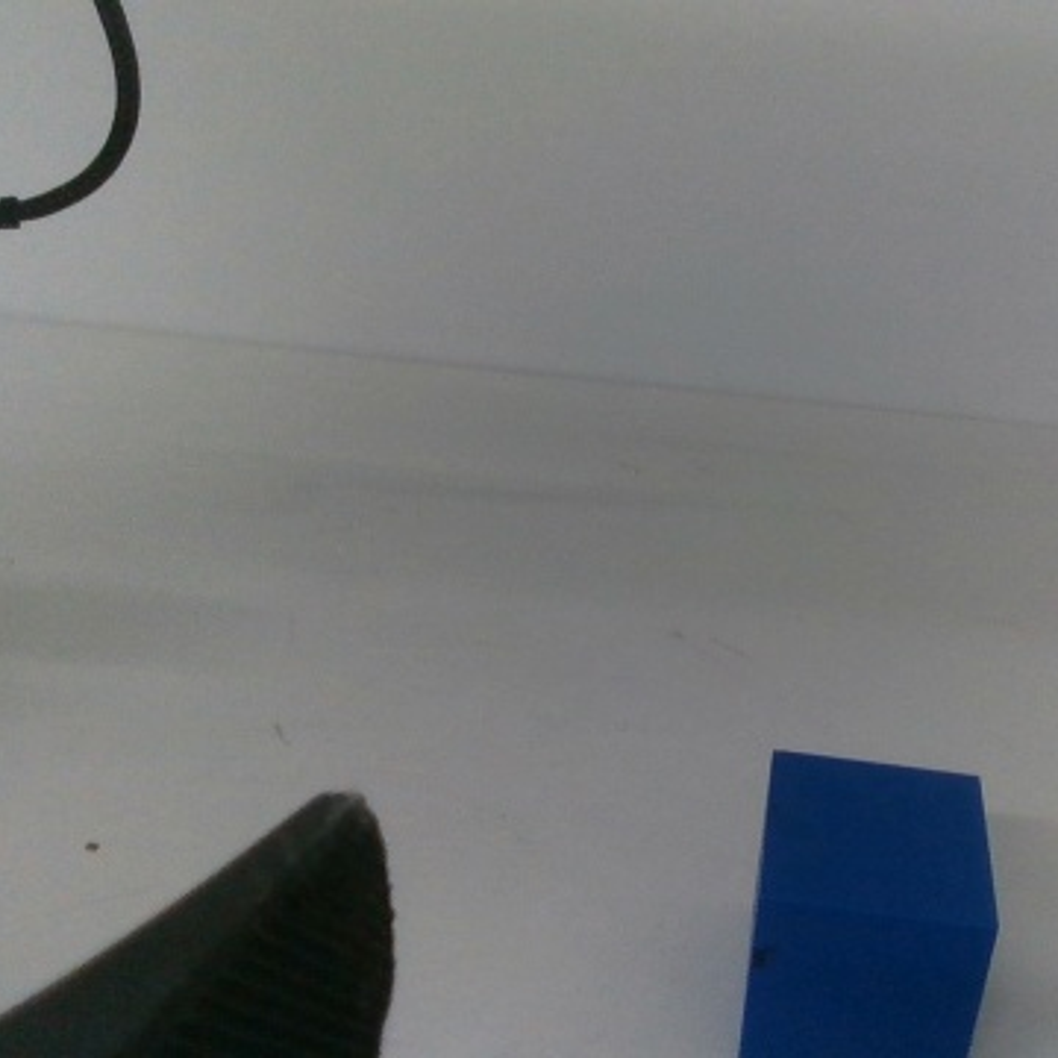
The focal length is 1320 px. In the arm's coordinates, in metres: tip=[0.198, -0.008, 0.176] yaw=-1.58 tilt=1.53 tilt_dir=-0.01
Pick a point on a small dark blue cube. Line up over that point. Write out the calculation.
Small dark blue cube: pixel (877, 900)
Where the gripper would land: below the picture
Error right in the picture: about 0.030 m
Error up in the picture: about 0.120 m
Picture right, in the arm's axes = (cos(yaw), sin(yaw)) = (cos(-1.58), sin(-1.58)) = (-0.009, -1.000)
Picture up, in the arm's axes = (-sin(yaw), cos(yaw)) = (1.000, -0.009)
Move = error right * picture right + error up * picture up = 0.030 * (-0.009, -1.000) + 0.120 * (1.000, -0.009) = (0.120, -0.031) m
Target = tip + move = (0.198, -0.008) + (0.120, -0.031) = (0.318, -0.039) m
Length of the move = sqrt(0.120^2 + (-0.031)^2) = 0.124 m
Lined up before the move (within 0.02 m)? 0.124 >= 0.02, so no
